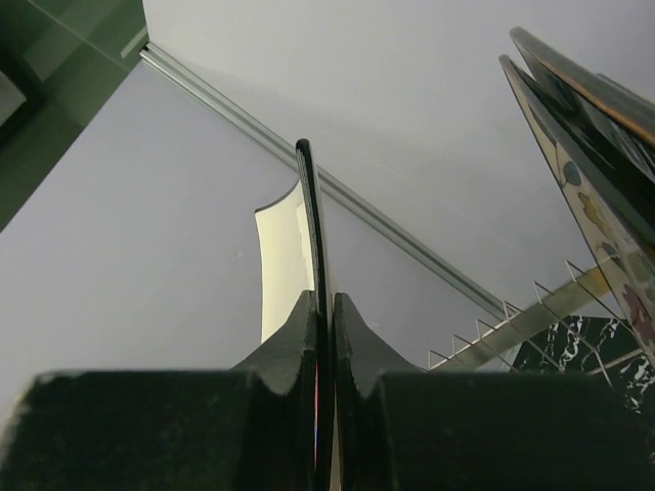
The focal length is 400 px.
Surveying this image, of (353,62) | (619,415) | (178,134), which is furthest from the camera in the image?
(178,134)

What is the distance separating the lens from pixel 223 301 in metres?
0.757

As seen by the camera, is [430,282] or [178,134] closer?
[178,134]

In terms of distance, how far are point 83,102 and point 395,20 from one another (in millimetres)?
2192

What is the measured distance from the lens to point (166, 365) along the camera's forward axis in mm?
722

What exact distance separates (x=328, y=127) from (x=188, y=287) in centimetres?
38.6

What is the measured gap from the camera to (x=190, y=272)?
0.746m

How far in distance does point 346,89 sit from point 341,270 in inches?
15.25

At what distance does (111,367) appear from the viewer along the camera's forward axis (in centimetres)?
69.8

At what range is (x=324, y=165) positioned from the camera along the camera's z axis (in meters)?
0.780

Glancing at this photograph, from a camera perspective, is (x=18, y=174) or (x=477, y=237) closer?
(x=477, y=237)

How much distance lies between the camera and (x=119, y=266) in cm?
71.5

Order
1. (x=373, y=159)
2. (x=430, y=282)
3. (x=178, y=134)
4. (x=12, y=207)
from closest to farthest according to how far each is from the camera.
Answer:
(x=373, y=159) < (x=178, y=134) < (x=430, y=282) < (x=12, y=207)

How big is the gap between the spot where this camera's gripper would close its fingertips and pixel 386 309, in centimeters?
71.3

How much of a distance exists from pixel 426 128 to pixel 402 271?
403 millimetres

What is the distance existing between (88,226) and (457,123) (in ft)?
2.089

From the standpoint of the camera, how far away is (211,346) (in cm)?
74.5

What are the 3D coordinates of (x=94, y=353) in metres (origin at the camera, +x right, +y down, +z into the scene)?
(-0.414, 0.181, 0.693)

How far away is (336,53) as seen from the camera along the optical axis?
487mm

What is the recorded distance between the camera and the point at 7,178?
80.70 inches

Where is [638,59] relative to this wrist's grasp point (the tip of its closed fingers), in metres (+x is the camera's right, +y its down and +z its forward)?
(0.241, -0.168, 0.160)

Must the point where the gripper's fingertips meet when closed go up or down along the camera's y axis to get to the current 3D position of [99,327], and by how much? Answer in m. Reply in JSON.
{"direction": "down", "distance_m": 0.118}

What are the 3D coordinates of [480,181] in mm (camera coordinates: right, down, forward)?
(205, -94, 549)

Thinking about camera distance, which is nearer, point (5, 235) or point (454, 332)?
point (5, 235)

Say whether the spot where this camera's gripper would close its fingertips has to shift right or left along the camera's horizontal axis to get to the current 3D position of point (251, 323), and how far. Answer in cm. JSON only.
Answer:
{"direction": "left", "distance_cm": 15.2}

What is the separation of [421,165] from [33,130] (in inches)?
90.98

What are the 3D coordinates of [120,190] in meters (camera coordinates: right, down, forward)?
(-0.385, -0.108, 0.725)
